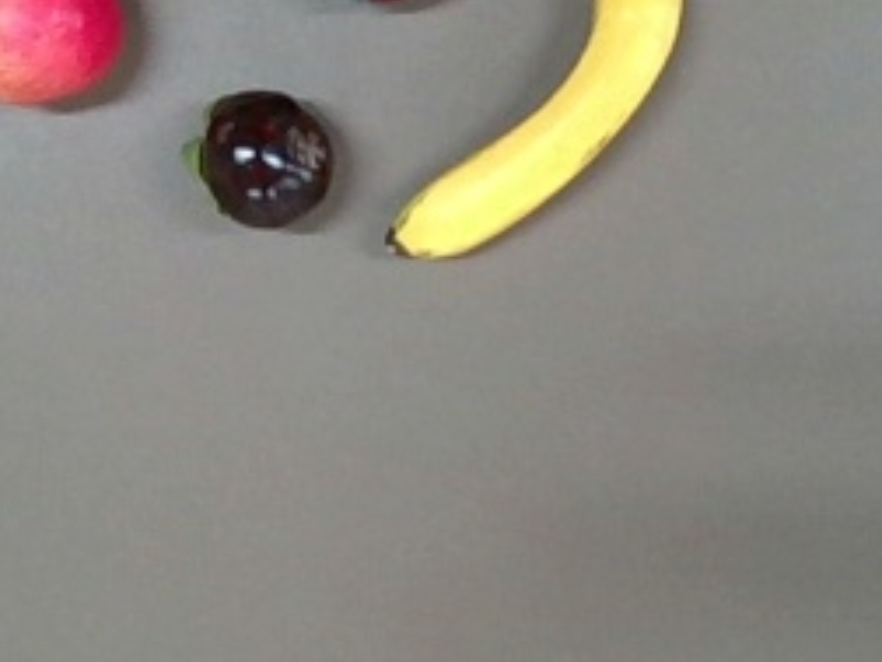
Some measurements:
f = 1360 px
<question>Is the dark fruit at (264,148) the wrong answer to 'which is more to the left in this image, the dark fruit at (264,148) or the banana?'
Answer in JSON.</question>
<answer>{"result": "no"}</answer>
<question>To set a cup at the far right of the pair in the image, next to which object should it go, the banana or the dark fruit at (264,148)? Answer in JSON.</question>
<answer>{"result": "the banana"}</answer>
